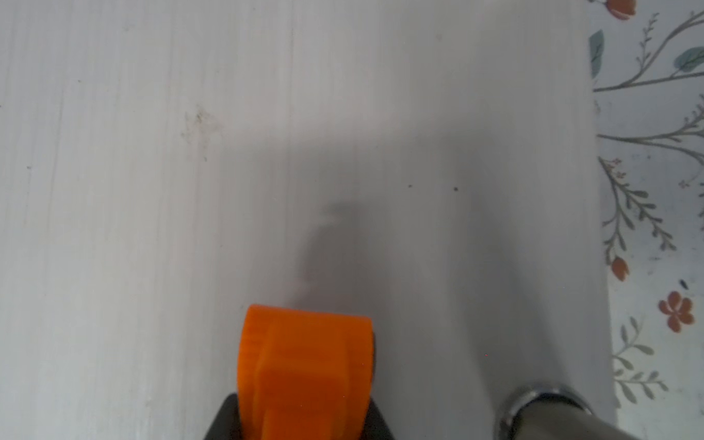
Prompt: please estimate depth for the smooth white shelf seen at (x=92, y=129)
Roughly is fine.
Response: Around 10 centimeters.

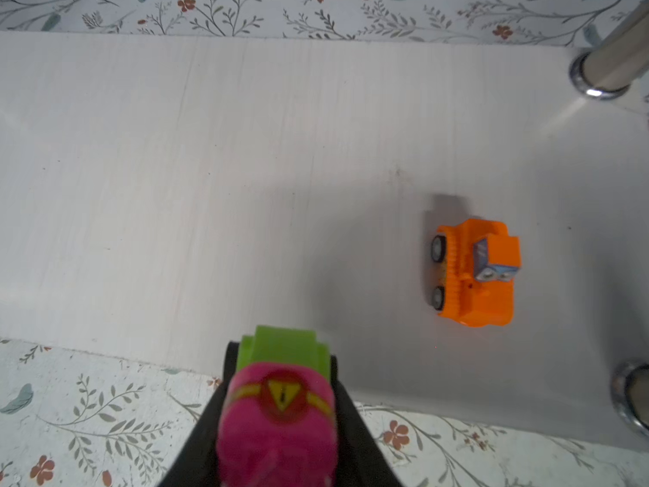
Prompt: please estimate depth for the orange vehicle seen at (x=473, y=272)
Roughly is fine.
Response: Around 13 centimeters.

